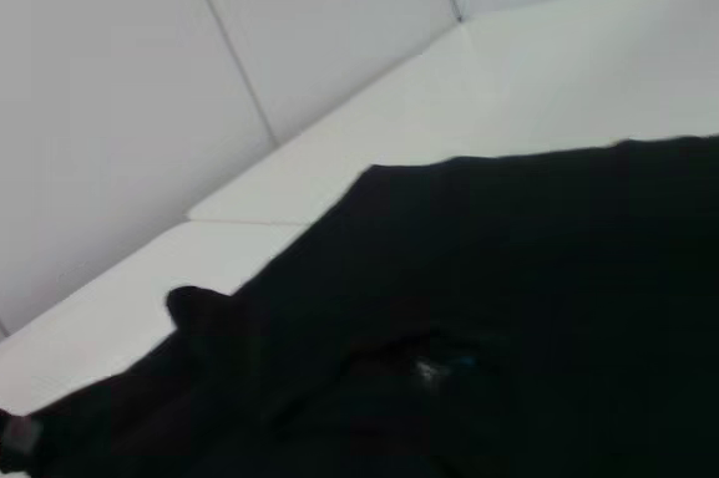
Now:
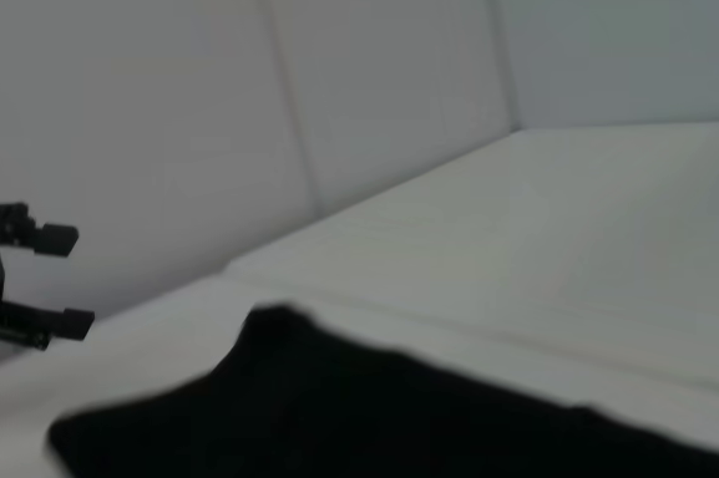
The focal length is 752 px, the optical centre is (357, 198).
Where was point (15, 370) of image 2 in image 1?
[5, 348]
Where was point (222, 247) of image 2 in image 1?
[183, 194]
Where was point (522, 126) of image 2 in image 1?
[460, 17]
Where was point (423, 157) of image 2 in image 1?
[366, 68]
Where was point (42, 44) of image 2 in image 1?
out of view
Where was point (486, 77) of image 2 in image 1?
out of view
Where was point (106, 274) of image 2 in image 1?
[75, 242]
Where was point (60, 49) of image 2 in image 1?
out of view
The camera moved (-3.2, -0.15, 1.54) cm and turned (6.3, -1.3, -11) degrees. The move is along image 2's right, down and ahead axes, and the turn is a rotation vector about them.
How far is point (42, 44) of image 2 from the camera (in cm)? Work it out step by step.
Match in image 1: out of view, so can't triangulate
Estimated depth: about 75.6 cm
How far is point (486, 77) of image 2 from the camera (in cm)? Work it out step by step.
Match in image 1: out of view, so can't triangulate
Estimated depth: about 112.7 cm
